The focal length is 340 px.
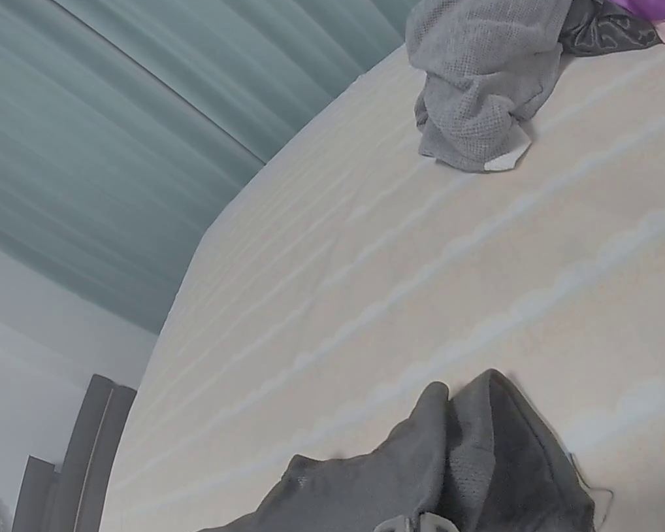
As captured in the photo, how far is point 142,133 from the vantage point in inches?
59.65

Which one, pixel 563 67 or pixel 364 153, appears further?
pixel 364 153

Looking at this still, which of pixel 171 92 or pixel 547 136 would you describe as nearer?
pixel 547 136

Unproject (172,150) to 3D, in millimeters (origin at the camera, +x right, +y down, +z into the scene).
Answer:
(-749, -550, 1571)

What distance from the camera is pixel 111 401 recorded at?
185.7 centimetres

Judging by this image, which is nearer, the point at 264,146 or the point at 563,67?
the point at 563,67

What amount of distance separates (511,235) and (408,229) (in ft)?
0.350

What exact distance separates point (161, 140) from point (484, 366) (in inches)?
69.20

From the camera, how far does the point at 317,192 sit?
566 millimetres

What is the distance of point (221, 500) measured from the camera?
0.285 meters

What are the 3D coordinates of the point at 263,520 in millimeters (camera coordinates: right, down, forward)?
(-60, 180, 207)

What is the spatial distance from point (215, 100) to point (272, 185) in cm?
81.1

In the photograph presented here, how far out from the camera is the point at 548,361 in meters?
0.139

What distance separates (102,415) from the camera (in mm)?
1775

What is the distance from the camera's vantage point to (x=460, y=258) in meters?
0.230

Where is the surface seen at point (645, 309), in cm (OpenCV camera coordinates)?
(14.3, 1.3, 11.5)

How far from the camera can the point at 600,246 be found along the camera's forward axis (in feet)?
0.500

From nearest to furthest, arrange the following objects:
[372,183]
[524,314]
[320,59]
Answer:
1. [524,314]
2. [372,183]
3. [320,59]

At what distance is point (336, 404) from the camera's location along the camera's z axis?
23.8cm

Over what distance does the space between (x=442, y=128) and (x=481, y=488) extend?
25.7 centimetres

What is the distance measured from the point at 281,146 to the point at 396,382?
4.911 feet

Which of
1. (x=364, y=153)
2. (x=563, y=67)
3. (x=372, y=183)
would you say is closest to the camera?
(x=563, y=67)

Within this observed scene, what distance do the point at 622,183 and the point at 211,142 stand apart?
5.382 feet
